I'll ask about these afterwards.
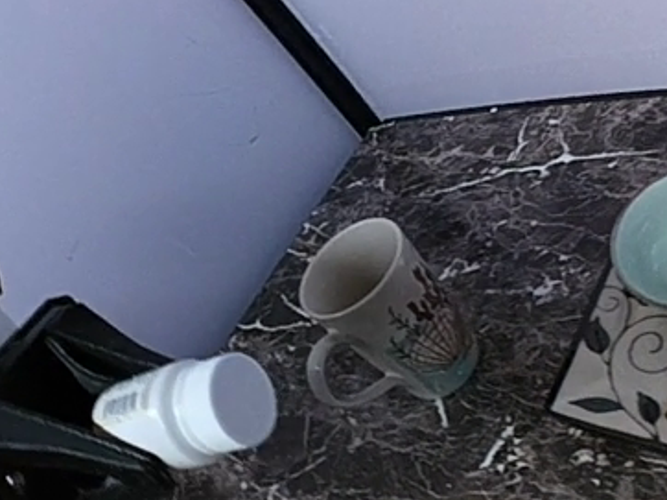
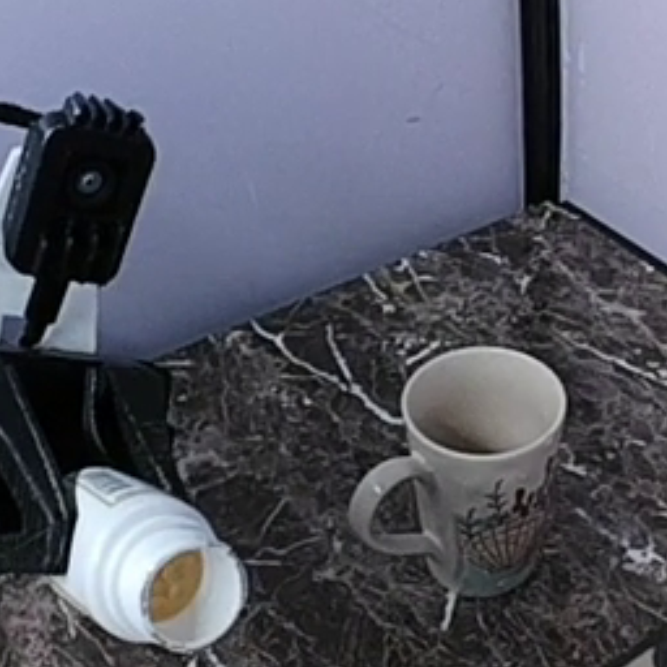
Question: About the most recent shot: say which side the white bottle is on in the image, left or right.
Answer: left

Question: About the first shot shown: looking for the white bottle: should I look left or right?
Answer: left

